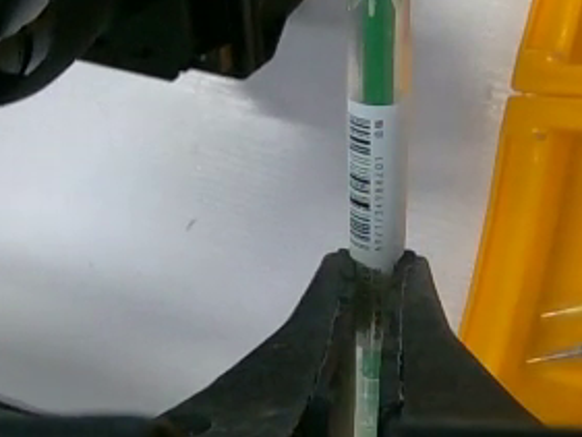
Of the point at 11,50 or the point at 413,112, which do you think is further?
the point at 413,112

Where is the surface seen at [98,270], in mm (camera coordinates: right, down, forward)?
(-91, 24, 410)

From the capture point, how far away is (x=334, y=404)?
84 millimetres

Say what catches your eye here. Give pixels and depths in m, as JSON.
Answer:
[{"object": "green pen", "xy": [375, 75], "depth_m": 0.120}]

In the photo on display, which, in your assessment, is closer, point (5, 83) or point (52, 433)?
point (52, 433)

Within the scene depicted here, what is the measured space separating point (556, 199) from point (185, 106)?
17.8 centimetres

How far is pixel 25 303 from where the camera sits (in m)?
0.428

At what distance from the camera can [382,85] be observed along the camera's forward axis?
0.396ft

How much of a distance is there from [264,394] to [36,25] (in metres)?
0.140

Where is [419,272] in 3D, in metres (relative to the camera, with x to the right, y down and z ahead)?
(0.021, 0.009, 0.132)

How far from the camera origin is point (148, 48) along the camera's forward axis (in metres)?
0.284

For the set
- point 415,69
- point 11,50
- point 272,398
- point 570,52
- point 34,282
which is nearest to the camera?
point 272,398

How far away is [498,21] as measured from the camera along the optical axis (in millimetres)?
327

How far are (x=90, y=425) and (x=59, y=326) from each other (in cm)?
40.0

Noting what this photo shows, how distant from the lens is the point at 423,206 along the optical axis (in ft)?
1.126

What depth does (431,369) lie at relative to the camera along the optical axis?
0.090 m

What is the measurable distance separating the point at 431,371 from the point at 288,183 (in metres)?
0.280

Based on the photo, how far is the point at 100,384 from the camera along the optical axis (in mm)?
412
